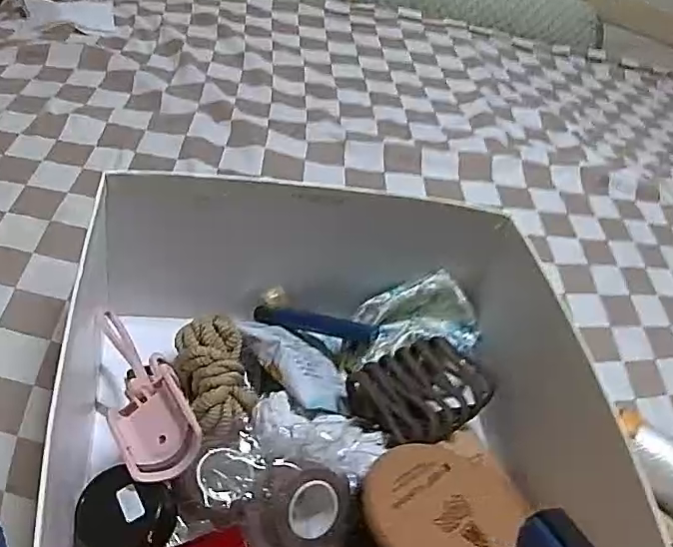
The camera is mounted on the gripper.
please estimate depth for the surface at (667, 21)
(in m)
Around 1.161 meters.

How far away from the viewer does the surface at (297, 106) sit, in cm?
The surface at (297, 106) sits about 66.5 centimeters away.

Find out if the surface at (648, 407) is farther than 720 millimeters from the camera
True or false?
false

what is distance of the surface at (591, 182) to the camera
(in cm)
The camera is 66.8 centimeters from the surface at (591, 182).

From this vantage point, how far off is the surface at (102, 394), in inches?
Estimated at 13.7 inches.

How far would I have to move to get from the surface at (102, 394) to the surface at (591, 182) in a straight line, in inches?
My estimate is 22.6 inches.

